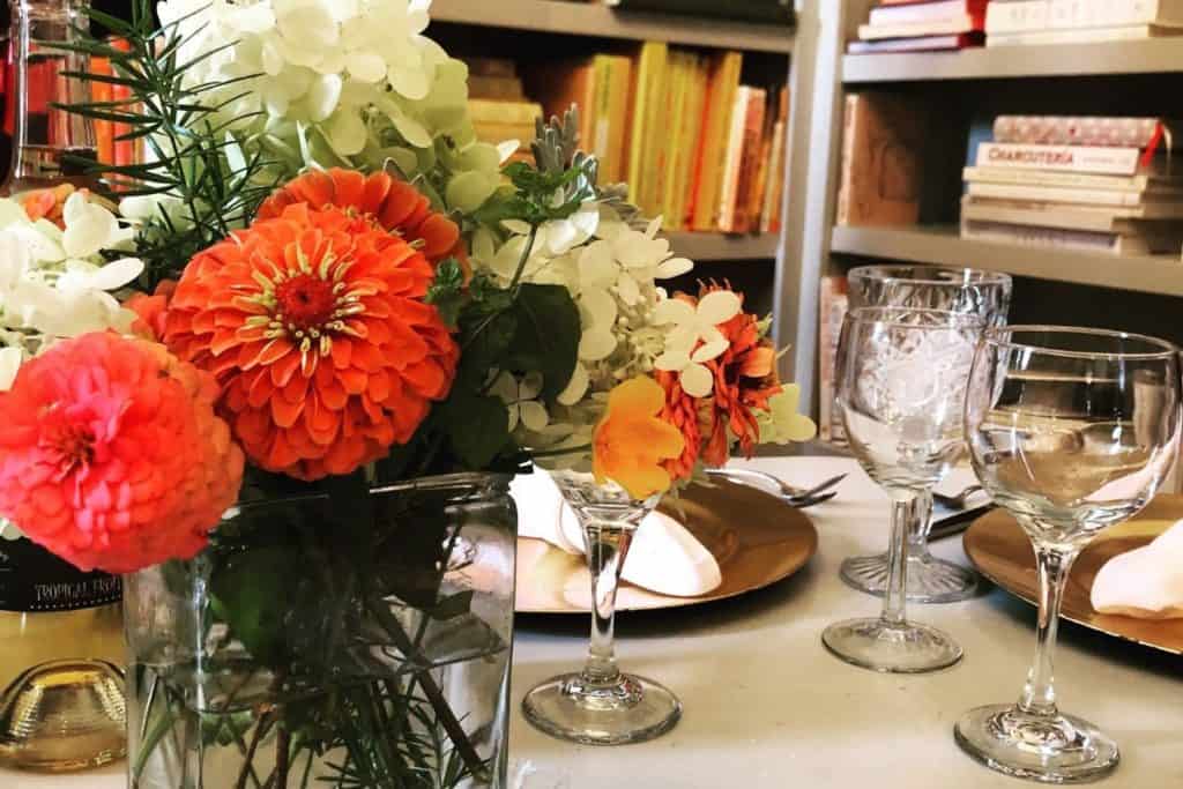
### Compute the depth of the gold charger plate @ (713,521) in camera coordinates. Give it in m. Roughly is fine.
1.3m

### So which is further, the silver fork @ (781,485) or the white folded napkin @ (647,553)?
the silver fork

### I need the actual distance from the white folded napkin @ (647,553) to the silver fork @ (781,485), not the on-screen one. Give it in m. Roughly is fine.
0.3m

